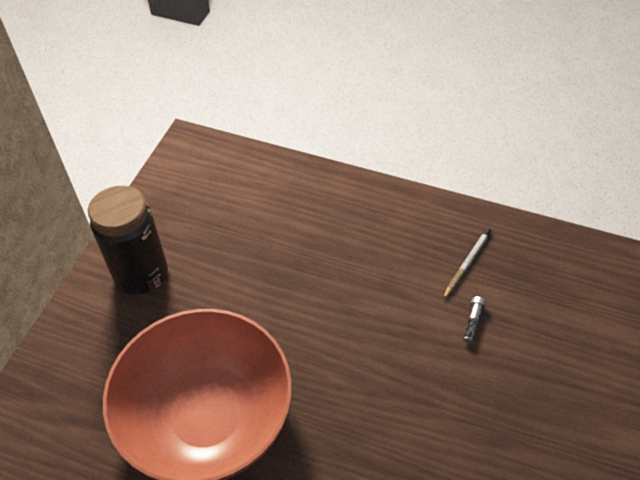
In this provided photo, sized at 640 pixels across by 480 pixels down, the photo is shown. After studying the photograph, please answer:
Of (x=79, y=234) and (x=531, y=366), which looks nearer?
(x=531, y=366)

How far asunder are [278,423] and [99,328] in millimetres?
236

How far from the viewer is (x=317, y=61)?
2.03m

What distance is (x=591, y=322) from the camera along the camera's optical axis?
2.480 feet

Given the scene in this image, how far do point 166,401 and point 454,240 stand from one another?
0.37m

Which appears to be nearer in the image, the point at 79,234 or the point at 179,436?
the point at 179,436

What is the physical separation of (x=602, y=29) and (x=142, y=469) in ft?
6.58

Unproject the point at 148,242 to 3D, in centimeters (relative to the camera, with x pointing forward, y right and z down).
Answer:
(71.7, -17.6, 0.3)

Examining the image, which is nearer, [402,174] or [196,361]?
[196,361]

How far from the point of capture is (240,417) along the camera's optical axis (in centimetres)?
68.7

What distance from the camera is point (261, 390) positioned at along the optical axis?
0.69m

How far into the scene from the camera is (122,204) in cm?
69.5

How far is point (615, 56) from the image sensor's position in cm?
204.6

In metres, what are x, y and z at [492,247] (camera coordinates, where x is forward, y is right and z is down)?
(0.815, 0.201, 0.009)

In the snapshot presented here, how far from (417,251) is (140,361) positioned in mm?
332

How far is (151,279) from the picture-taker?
758 millimetres

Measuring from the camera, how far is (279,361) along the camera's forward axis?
677 mm

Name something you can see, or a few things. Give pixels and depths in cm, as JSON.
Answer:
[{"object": "pencil", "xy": [468, 261], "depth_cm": 79.5}, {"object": "bowl", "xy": [197, 396], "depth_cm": 70.1}]
